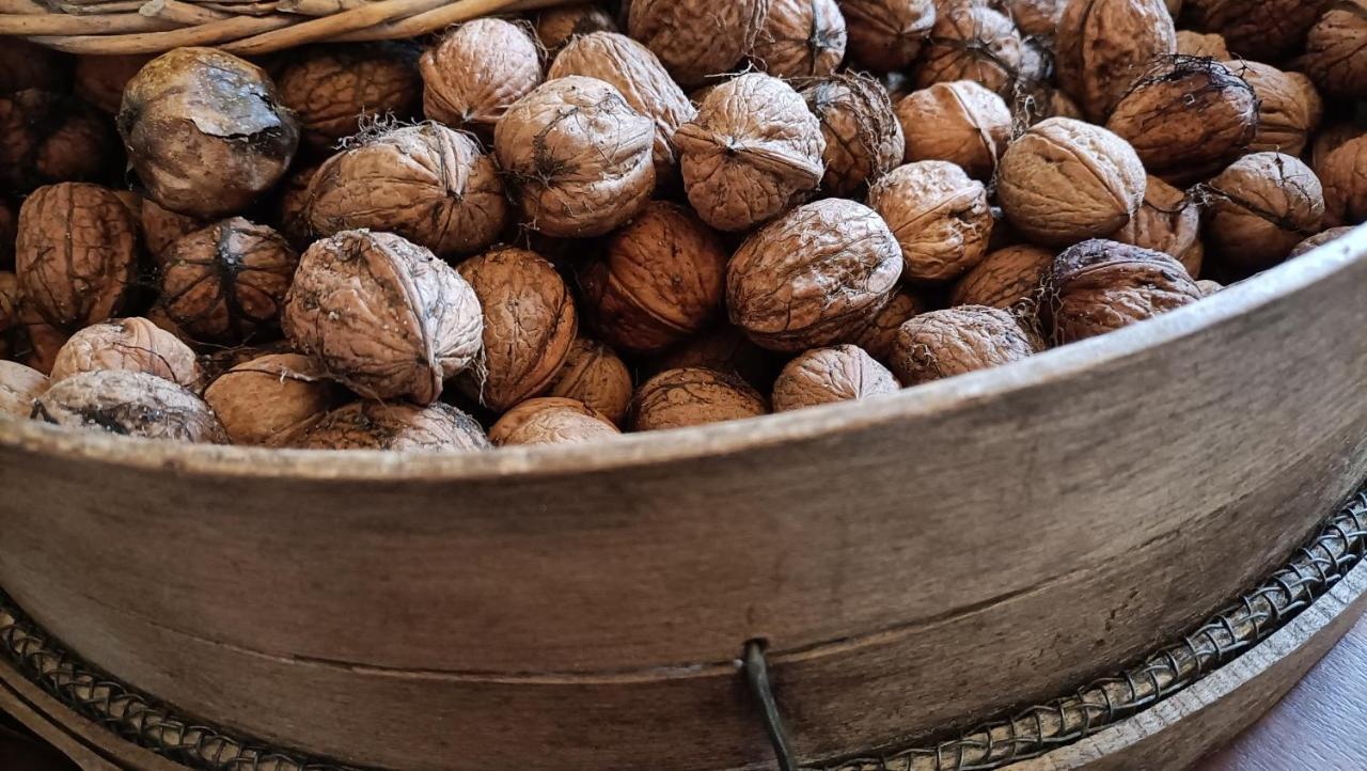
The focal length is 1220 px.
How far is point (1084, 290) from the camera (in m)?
0.282
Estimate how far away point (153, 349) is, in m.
0.267
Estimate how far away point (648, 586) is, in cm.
19.3
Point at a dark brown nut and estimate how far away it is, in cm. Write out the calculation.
Location: (383, 316)
Endpoints: (294, 277), (477, 357)
Size in pixels = √((477 − 294)² + (357 − 277)²) = 200 px
Physical size ≈ 4.0 cm
Depth = focal length × physical size / size in pixels = 1220 × 4.0 / 200 = 24.4 cm
